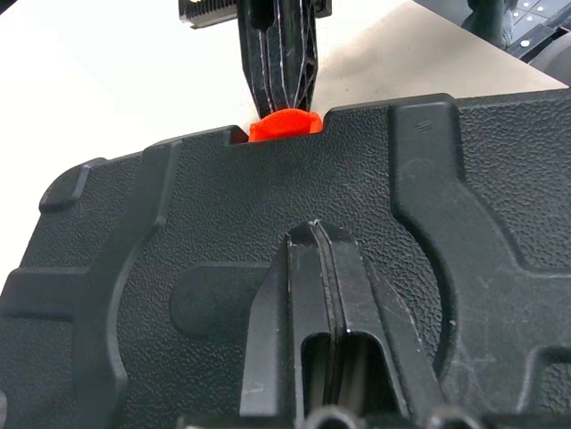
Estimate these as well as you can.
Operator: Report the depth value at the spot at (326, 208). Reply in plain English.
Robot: That's 12.1 cm.
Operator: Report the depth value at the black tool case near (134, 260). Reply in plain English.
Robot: That's 14.9 cm.
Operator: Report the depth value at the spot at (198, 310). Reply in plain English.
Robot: That's 12.6 cm.
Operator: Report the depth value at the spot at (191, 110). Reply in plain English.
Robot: That's 22.5 cm.
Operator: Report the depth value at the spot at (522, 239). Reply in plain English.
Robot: That's 9.7 cm.
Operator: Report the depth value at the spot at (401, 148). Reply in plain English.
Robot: That's 12.0 cm.
